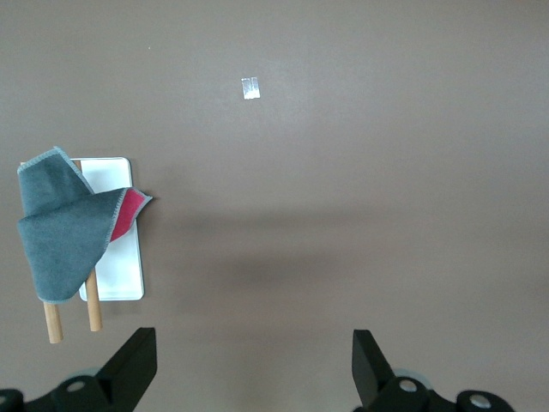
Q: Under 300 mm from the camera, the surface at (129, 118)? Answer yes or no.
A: No.
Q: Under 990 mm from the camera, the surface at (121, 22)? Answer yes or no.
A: Yes.
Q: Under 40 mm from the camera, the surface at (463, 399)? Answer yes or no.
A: No.
